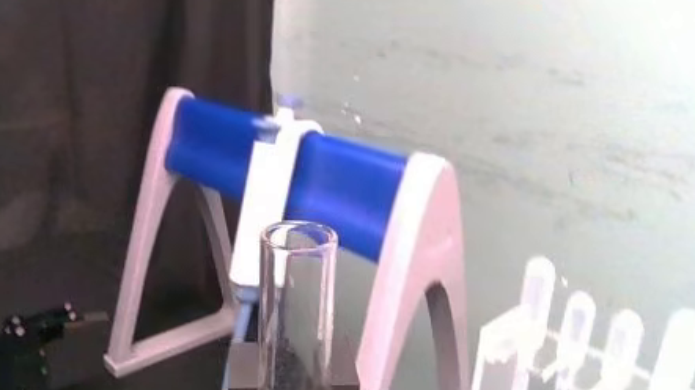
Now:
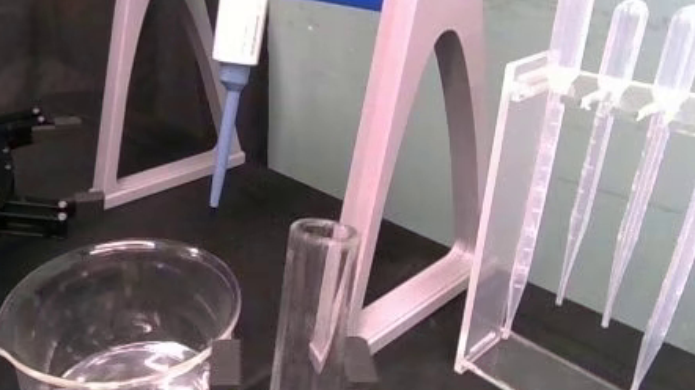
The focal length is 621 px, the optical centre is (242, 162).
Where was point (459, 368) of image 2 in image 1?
out of view
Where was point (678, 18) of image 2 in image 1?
[616, 326]
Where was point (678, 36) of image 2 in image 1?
[617, 340]
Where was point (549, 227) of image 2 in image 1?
[534, 387]
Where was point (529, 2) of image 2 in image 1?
[510, 181]
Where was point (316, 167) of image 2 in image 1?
hidden
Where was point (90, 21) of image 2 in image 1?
[106, 168]
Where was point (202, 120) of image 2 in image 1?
[205, 256]
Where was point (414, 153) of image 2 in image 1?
hidden
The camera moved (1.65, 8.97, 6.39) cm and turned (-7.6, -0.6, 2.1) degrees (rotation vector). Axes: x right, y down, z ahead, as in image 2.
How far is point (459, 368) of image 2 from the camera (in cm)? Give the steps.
In image 1: out of view, so can't triangulate
Estimated depth ≈ 36.9 cm
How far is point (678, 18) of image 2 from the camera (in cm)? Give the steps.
In image 1: (616, 326)
Lens distortion: small
With the camera's turn undone = (616, 326) rotated by (7.6, 0.6, -2.1) degrees = (620, 228)
Parallax in y = 228 - 18 = 210 px
Pixels from centre = 228 - 162 = 66 px
Depth = (focal length × move down - pixels from centre × move ahead) / parallax = (621 × 8.97 - 66 × 6.39) / 210 = (5570.37 - 421.74) / 210 = 5148.63 / 210 = 24.5 cm
